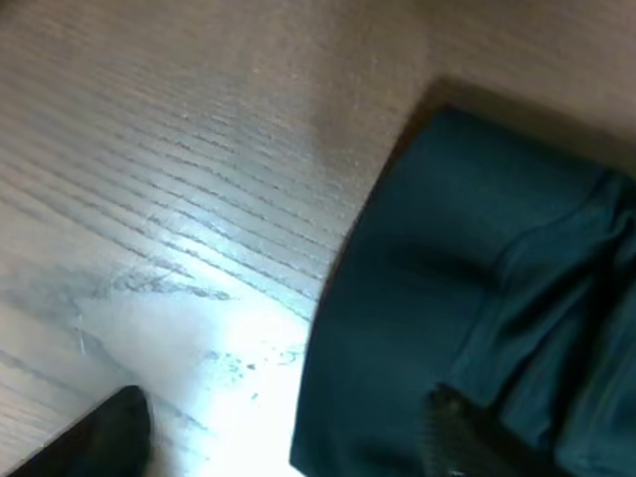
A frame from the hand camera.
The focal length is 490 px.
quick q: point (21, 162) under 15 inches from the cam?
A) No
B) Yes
B
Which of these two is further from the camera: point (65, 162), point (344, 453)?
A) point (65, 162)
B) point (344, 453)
B
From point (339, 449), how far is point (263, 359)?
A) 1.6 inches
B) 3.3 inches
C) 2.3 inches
C
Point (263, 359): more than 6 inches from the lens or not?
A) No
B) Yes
B
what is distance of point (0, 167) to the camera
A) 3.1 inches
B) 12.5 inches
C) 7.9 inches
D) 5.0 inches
C
